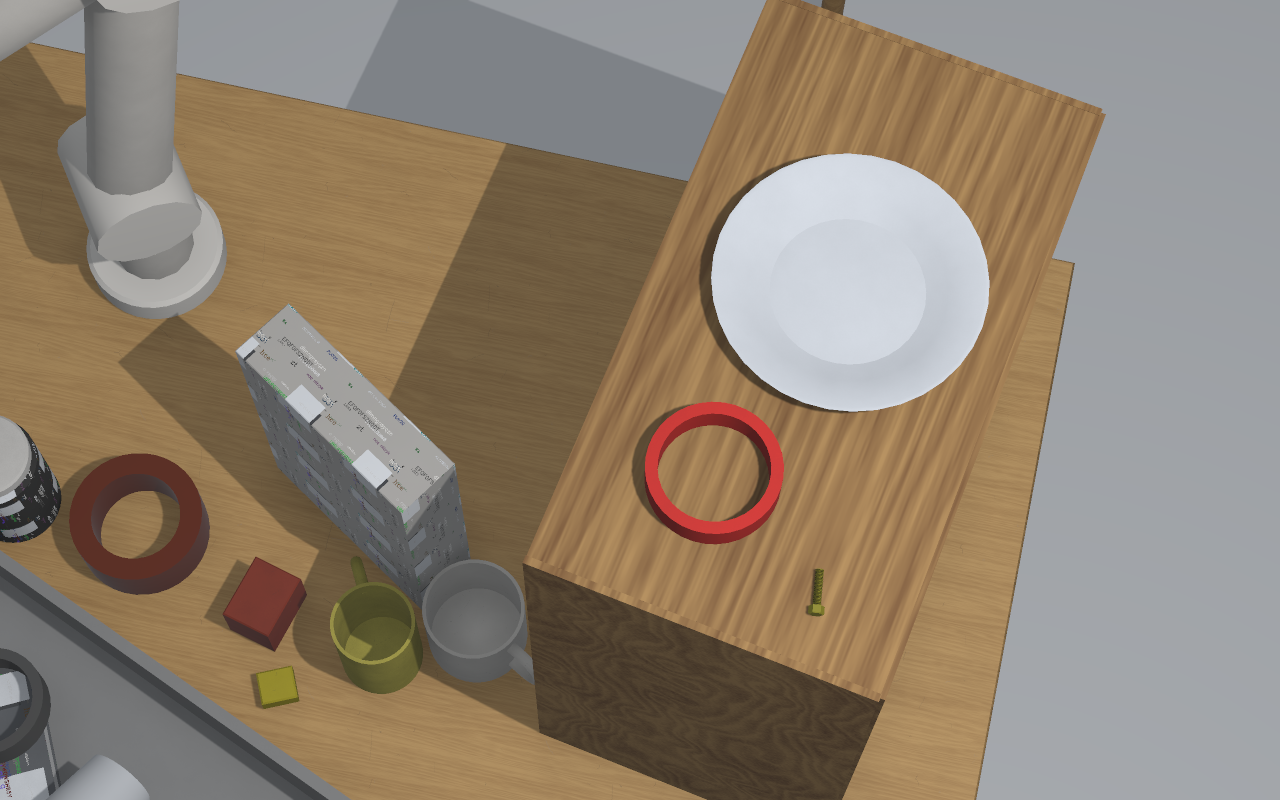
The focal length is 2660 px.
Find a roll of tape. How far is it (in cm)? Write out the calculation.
Location: (120, 485)
Edges: (108, 461), (171, 587)
Size in the image = √((171 - 108)² + (587 - 461)²) = 141 px
True size ≈ 12.2 cm
Depth = focal length · true size / size in the image = 2660 · 12.2 / 141 = 230.2 cm
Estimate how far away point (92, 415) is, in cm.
235.6
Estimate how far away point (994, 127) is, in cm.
189.1
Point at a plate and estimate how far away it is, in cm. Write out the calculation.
Location: (850, 282)
Edges: (712, 268), (988, 296)
Size in the image = √((988 - 712)² + (296 - 268)²) = 277 px
True size ≈ 19.0 cm
Depth = focal length · true size / size in the image = 2660 · 19.0 / 277 = 182.5 cm
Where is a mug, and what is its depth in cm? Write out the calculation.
Location: (477, 622)
Edges: (466, 560), (483, 681)
Size in the image = √((483 - 466)² + (681 - 560)²) = 122 px
True size ≈ 10.4 cm
Depth = focal length · true size / size in the image = 2660 · 10.4 / 122 = 226.8 cm
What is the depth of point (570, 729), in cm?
220.3
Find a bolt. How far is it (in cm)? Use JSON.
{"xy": [817, 594], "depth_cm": 176.6}
